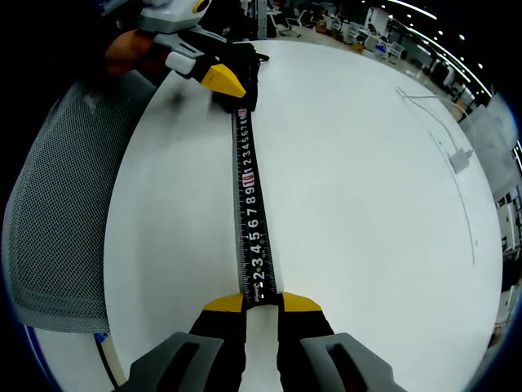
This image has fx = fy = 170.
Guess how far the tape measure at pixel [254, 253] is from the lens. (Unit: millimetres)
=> 117 mm from the camera.
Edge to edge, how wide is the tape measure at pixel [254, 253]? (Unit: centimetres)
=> Somewhere near 2.2 cm.
